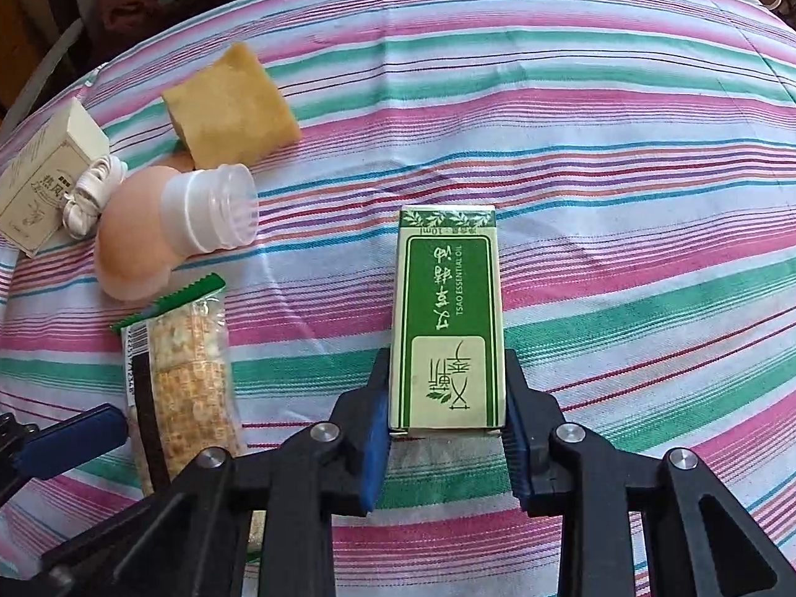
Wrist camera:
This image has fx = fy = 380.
The green essential-oil box less wide than 4 centimeters?
Yes

depth check: the striped table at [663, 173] vs the green essential-oil box, which is farther
The striped table

